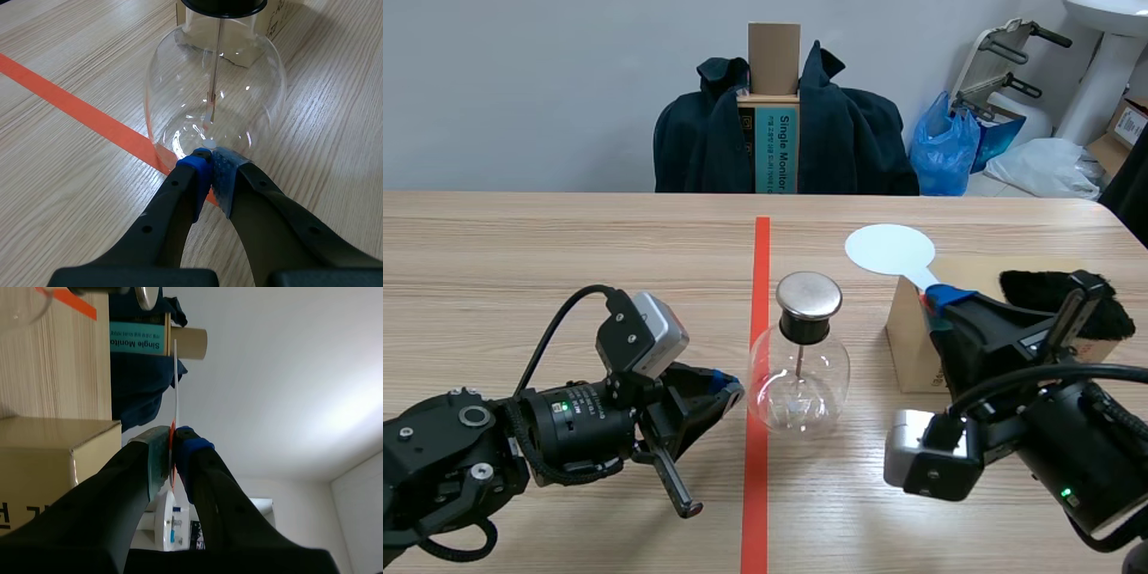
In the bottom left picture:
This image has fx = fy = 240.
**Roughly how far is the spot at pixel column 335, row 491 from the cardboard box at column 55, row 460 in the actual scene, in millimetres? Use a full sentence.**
Measured point to point, the spot at pixel column 335, row 491 and the cardboard box at column 55, row 460 are 2685mm apart.

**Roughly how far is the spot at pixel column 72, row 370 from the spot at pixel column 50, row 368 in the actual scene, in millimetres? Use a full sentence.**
Measured point to point, the spot at pixel column 72, row 370 and the spot at pixel column 50, row 368 are 51mm apart.

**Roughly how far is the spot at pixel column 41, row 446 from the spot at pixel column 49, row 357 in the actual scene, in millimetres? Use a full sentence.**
Measured point to point, the spot at pixel column 41, row 446 and the spot at pixel column 49, row 357 are 180mm apart.

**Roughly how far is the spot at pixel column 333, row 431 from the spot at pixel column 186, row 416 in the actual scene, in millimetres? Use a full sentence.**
Measured point to point, the spot at pixel column 333, row 431 and the spot at pixel column 186, row 416 are 1030mm apart.

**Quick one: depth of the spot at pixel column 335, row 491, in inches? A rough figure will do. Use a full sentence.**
The distance between the lens and the spot at pixel column 335, row 491 is 91in.

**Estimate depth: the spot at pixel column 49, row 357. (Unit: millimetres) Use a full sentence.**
Relative to the camera, the spot at pixel column 49, row 357 sits at a depth of 278mm.

